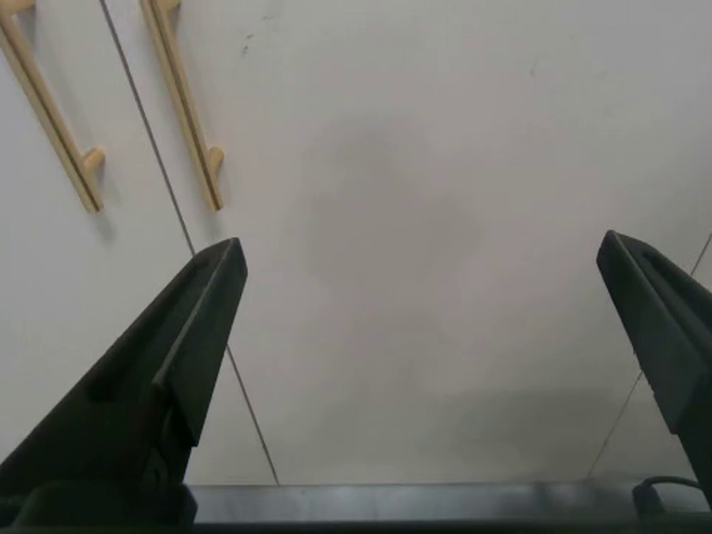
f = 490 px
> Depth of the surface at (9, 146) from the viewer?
It's 316 millimetres away.
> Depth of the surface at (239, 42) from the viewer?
It's 270 millimetres away.
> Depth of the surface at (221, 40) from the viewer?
It's 270 millimetres away.
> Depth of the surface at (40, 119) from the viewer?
It's 293 millimetres away.
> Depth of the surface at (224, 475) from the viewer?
It's 602 millimetres away.
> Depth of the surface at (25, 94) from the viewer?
It's 285 millimetres away.
